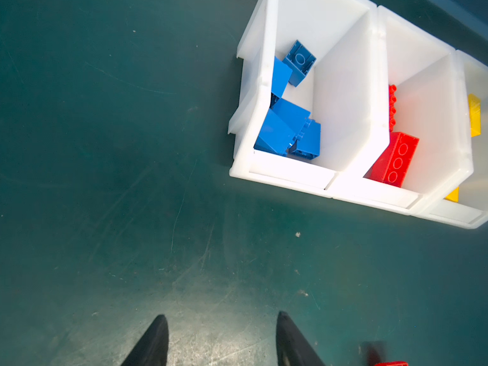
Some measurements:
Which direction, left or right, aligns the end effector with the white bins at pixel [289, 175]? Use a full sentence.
In the photo, the white bins are found to the right of the gripper.

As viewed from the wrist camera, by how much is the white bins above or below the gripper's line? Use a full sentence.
Relative to where the jaws point in the wrist view, the white bins are 1.1 cm up.

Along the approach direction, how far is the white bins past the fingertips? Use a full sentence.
Depth-wise, along the approach, the white bins lie in front of the fingers by 12.6 cm.

